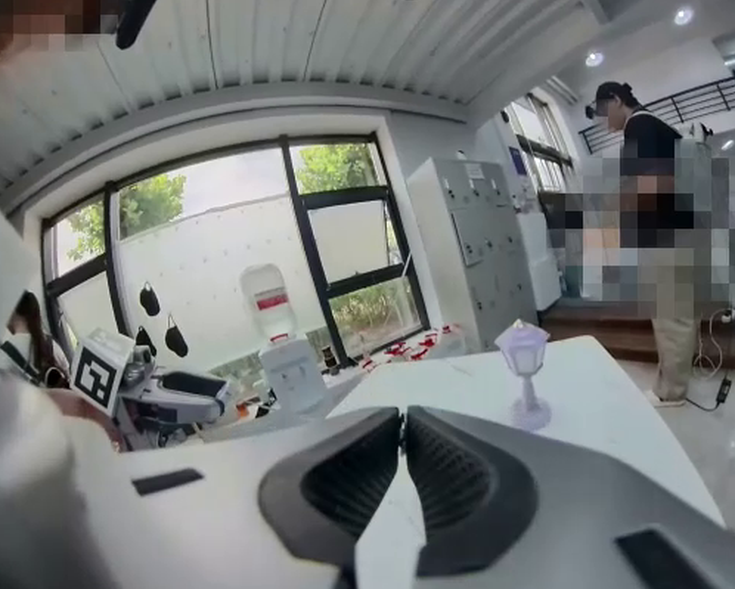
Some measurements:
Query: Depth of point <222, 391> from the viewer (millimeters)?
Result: 262
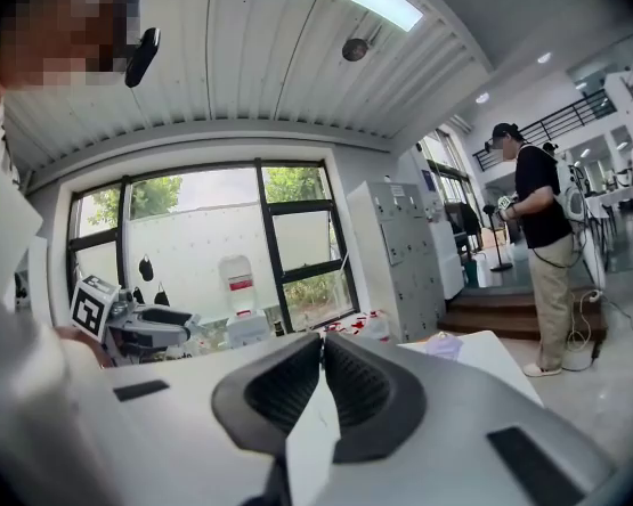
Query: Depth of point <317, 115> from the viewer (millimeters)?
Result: 1816
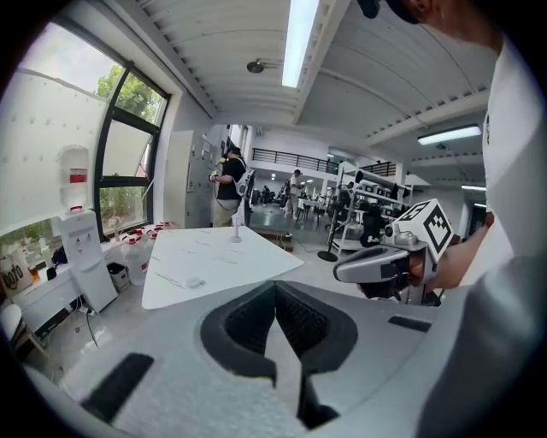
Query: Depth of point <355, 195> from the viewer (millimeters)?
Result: 2453
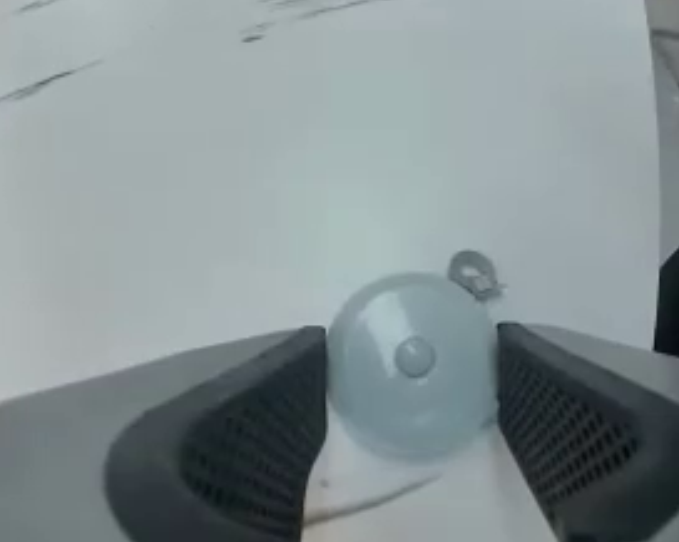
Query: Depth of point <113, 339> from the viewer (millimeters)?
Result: 130
